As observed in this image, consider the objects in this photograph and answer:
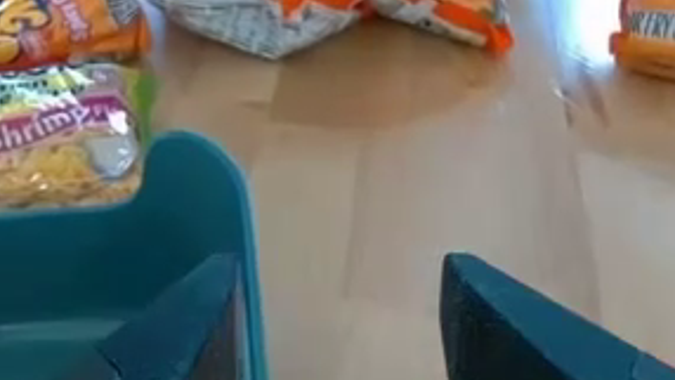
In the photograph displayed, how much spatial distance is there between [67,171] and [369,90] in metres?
0.160

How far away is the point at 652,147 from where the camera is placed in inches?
14.36

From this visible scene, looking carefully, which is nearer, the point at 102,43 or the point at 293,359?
the point at 293,359

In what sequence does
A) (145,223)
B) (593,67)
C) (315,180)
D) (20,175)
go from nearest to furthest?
1. (145,223)
2. (20,175)
3. (315,180)
4. (593,67)

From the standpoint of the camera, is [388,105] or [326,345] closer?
[326,345]

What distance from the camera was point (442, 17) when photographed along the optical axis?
0.407 metres

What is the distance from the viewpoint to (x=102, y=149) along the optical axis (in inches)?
12.40

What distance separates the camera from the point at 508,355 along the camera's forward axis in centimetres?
8.5

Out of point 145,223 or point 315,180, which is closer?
point 145,223

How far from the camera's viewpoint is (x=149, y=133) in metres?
0.360

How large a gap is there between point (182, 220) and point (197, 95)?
0.149 metres

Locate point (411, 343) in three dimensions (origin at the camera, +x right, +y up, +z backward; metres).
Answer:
(0.026, -0.055, -0.285)

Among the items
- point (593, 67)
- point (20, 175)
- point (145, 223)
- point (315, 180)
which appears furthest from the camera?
point (593, 67)

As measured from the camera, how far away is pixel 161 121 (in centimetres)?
37.4

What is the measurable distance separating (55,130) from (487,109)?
0.674ft

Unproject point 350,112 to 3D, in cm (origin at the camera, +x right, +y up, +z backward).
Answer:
(0.5, 3.9, -38.0)

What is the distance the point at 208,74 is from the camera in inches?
15.81

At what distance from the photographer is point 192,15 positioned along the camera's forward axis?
1.297ft

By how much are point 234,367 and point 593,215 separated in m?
0.266

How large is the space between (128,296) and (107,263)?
1.7 centimetres

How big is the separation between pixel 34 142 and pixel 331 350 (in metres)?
0.150

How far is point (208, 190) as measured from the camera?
0.779 feet

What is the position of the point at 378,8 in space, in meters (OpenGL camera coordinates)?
(0.021, 0.098, -0.413)
